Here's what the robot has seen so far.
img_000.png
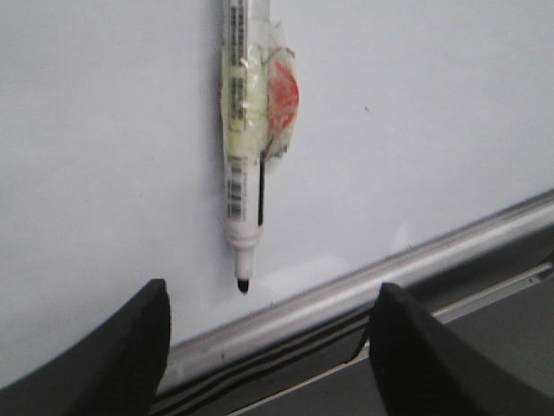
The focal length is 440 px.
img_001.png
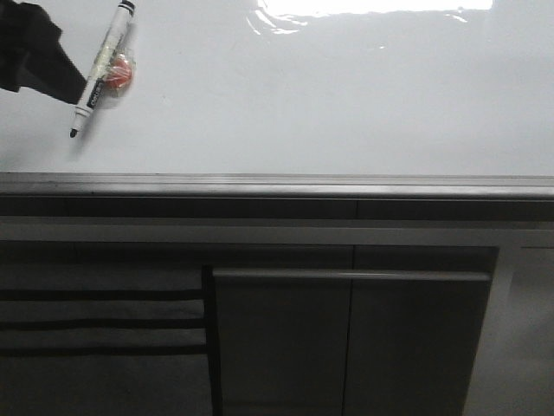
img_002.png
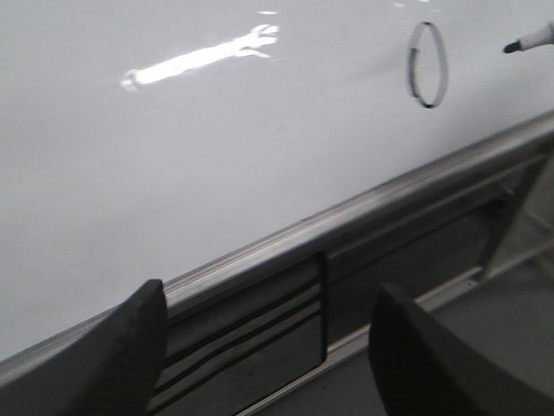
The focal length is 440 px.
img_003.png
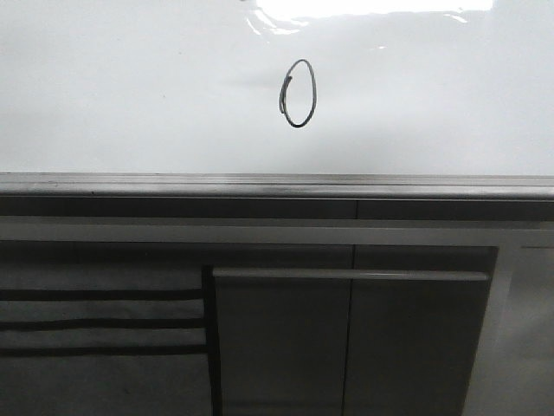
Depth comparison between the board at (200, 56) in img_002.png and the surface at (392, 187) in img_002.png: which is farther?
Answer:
the surface at (392, 187) in img_002.png
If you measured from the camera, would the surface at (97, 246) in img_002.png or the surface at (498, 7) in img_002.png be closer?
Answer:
the surface at (97, 246) in img_002.png
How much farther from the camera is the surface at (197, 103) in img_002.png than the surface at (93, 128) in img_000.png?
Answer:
140 millimeters
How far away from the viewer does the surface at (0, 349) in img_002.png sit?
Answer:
293 millimeters
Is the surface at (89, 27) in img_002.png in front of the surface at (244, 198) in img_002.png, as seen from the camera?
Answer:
yes
